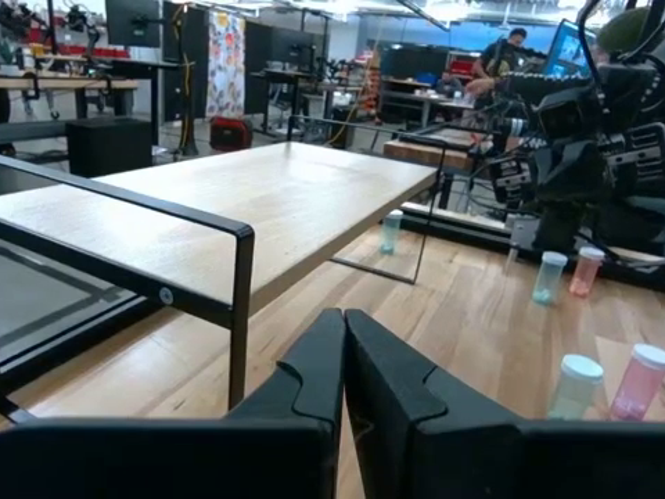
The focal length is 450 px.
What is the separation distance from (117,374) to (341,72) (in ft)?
11.74

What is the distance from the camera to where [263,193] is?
12.85 inches

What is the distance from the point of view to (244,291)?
0.572ft

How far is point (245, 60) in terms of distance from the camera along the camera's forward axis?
3.25 metres

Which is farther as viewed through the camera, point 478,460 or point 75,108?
point 75,108

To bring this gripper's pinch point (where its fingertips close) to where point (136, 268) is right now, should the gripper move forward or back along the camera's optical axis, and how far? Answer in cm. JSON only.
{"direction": "forward", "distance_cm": 8.5}

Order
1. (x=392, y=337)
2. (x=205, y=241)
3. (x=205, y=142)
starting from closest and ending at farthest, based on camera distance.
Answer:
1. (x=392, y=337)
2. (x=205, y=241)
3. (x=205, y=142)

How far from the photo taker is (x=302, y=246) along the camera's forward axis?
0.24m

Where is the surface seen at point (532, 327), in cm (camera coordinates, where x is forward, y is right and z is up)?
(49.4, 21.6, -8.5)

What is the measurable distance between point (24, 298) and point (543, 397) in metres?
2.11

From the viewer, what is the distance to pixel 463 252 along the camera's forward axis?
2.253 ft

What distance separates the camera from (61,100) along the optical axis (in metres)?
3.27

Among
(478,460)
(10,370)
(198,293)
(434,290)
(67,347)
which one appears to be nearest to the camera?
(478,460)

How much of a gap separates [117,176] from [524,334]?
0.42 meters

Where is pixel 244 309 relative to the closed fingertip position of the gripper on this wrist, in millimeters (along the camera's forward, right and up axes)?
(67, -40, -4)

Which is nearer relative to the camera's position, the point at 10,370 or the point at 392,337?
the point at 392,337

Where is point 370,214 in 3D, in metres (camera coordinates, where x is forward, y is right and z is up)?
(0.314, 0.026, 0.024)

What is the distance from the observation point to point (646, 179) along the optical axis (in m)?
0.50

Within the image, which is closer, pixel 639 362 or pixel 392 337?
pixel 392 337

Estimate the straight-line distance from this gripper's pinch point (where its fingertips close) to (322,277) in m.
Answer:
0.44

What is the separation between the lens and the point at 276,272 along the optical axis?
0.21m

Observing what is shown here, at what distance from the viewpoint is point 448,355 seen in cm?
42.5

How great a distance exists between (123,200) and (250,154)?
28.7 cm

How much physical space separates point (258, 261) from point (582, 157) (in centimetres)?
51.3

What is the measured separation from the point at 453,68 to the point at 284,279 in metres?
3.80

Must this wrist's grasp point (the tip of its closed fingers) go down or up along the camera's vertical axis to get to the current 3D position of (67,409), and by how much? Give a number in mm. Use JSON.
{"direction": "down", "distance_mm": 90}

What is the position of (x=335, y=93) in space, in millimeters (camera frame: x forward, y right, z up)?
(3481, 22, 1204)
